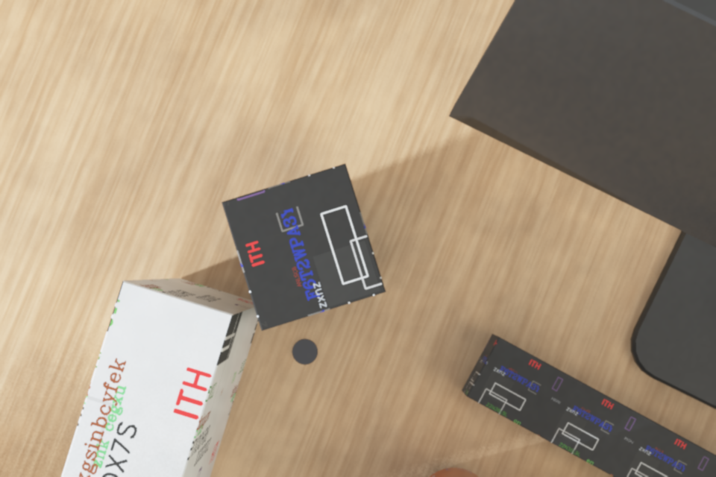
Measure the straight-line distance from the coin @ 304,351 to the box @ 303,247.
0.210 m

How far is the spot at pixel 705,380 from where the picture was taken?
0.813 m

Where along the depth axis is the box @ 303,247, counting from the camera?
0.625 m

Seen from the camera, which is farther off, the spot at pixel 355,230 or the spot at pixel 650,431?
The spot at pixel 650,431

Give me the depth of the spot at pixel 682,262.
0.815 m

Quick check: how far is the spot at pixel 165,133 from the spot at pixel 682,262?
0.373 m

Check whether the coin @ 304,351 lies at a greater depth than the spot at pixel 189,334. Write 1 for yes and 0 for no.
1

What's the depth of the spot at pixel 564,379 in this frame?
0.782 m

